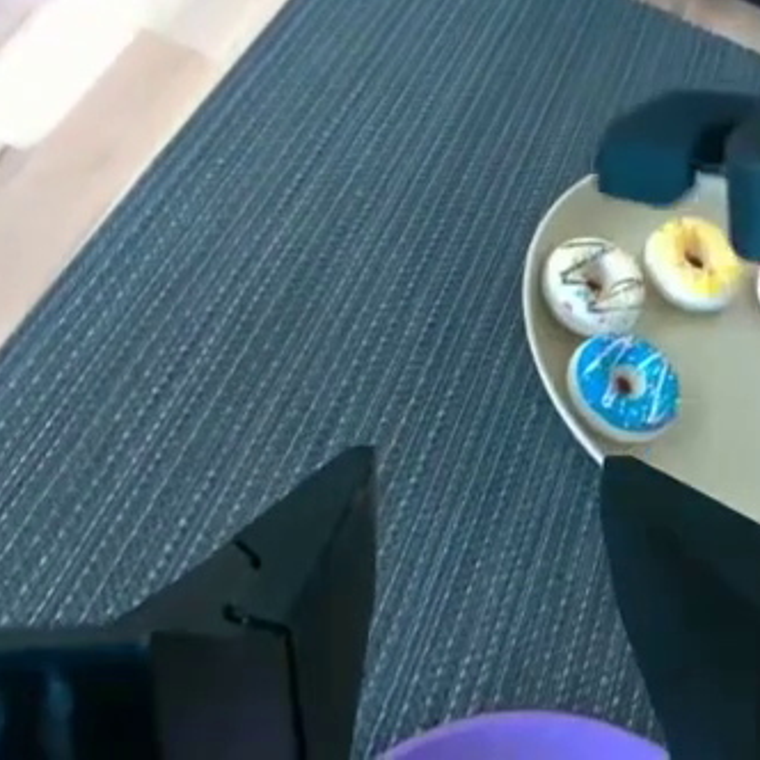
Is the small orange donut located at <692, 264> left or right of the robot hand? Answer in a sentence.
Measured against the claw, the small orange donut located at <692, 264> lies right.
whats the distance gripper tips -> the cream donut located at <594, 282>
Answer in a sentence.
The Euclidean distance from the gripper fingertips to the cream donut located at <594, 282> is 9.7 inches.
Sideways move to line up with the blue donut located at <628, 383>, please. Answer in a sentence.
The sideways correction needed to align the end effector with the blue donut located at <628, 383> is 2.9 inches right.
How far ahead of your fingertips is the blue donut located at <628, 383>, counting only the way the gripper faces? Answer in a sentence.
Projected onto the approach axis, the distance from the fingertips to the blue donut located at <628, 383> comes to 7.9 inches.
Does the TCP fall short of the small orange donut located at <692, 264> after 7.9 inches along its heading?
Yes.
